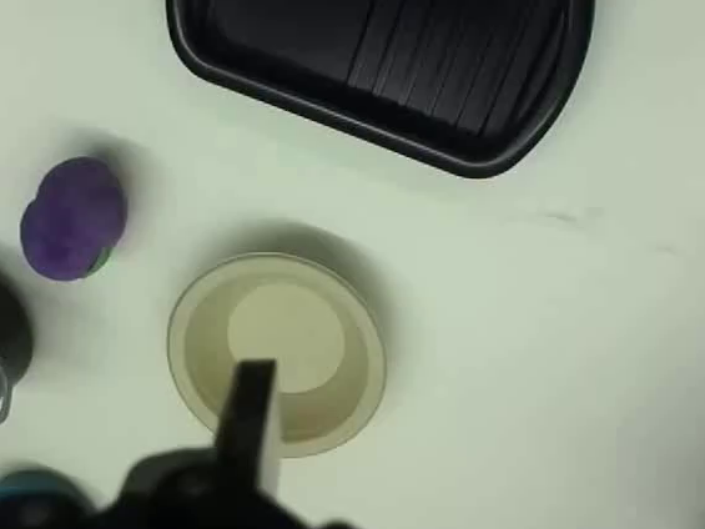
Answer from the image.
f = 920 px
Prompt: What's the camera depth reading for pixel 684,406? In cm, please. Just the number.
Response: 64.3

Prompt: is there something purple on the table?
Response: yes, there's a rounded purple object on the left side.

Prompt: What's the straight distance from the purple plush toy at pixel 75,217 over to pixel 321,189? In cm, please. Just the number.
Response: 16.3

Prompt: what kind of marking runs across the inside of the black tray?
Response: straight parallel ridges

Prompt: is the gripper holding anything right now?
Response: no, it doesn't look like it's holding anything.

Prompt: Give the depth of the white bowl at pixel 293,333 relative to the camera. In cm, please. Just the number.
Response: 66.6

